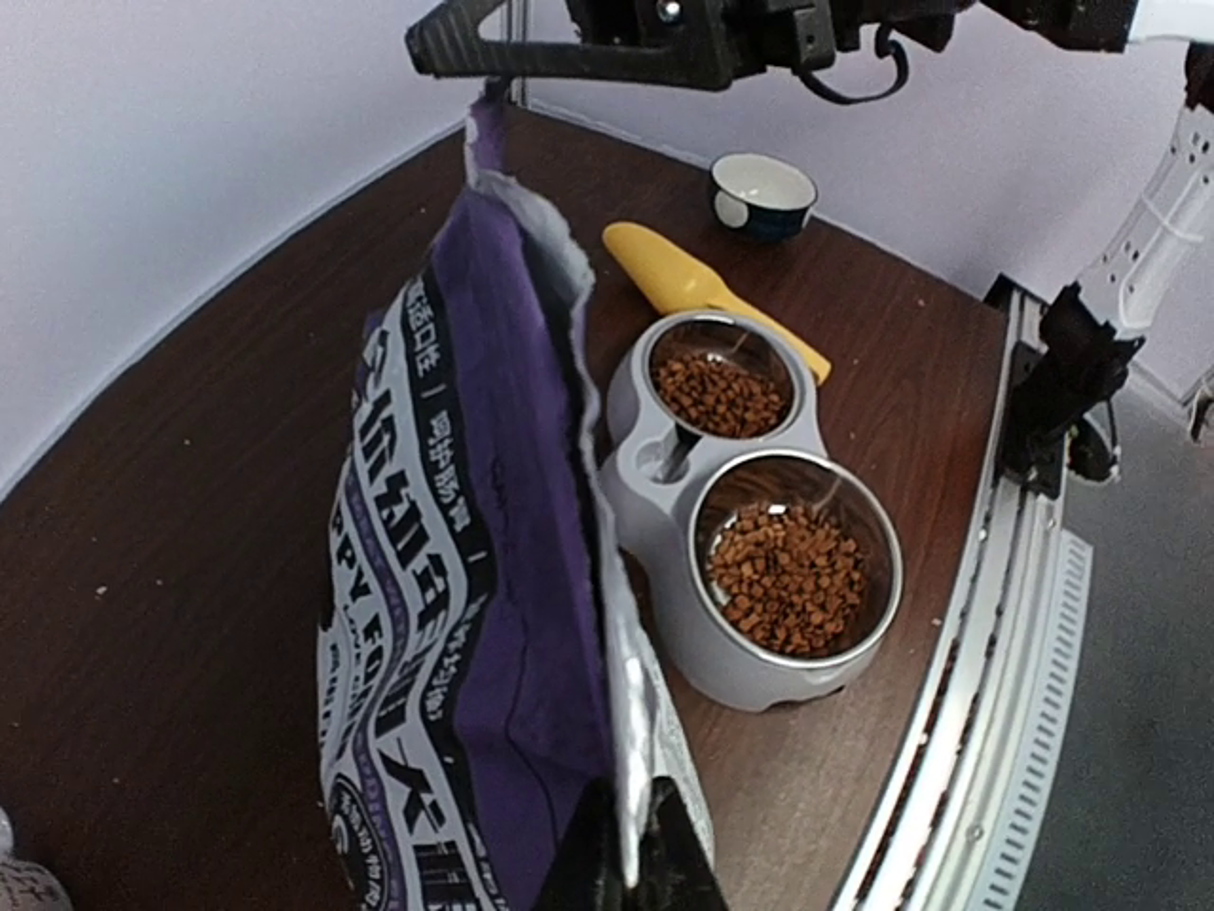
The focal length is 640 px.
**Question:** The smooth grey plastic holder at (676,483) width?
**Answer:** 14.6 cm.

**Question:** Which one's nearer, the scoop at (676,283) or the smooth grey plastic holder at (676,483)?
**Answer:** The smooth grey plastic holder.

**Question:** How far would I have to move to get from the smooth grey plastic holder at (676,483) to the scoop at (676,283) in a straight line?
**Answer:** 19.7 cm.

